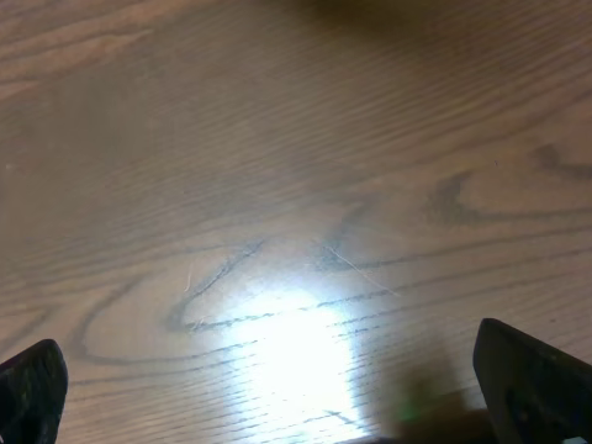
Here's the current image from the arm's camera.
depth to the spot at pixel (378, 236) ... 314 millimeters
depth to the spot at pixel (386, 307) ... 322 millimeters
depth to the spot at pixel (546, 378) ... 77 millimeters
